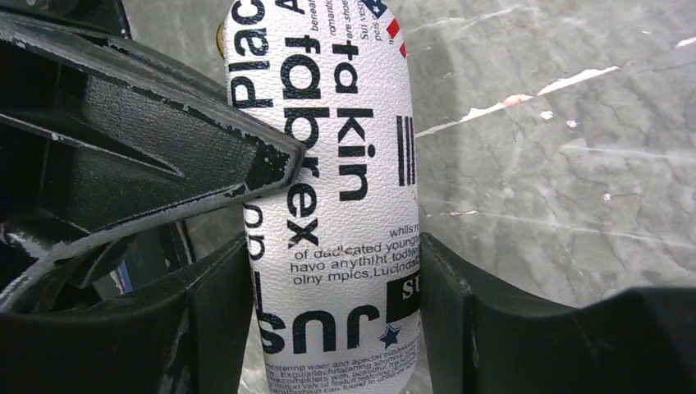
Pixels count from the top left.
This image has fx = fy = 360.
Judging by depth only, is the point at (251,112) nearer to the viewer than the point at (606,104)? (yes/no)
=> yes
What is the depth value of the point at (398,213), in centimeters?
=> 11.5
Is the camera more than 20 centimeters away from the point at (663,29)? (yes/no)
=> no
Estimate how far from the lens the point at (358,325) is. (in centimeters)
=> 11.5
Depth of the point at (643,266) from the viewer, in centimeters?
=> 12.4
